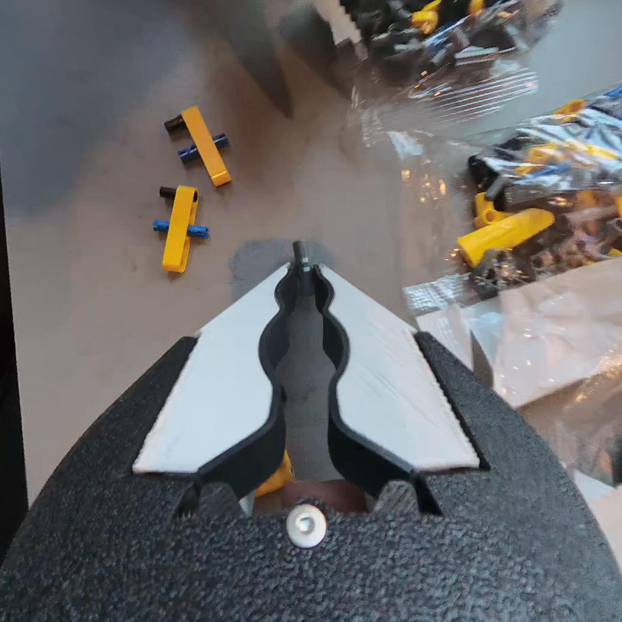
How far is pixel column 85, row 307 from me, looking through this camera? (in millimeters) Pixel column 85, row 307 sits about 156 mm away.
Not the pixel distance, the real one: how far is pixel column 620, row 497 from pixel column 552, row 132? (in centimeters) My estimate is 14.7 cm.
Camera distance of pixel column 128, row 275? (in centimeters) Pixel column 128, row 275 sits about 15.8 cm away.
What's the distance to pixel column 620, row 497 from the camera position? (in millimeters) About 122 mm from the camera.
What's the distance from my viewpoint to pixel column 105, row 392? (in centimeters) Around 15.2 cm.
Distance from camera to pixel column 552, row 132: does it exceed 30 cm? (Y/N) N
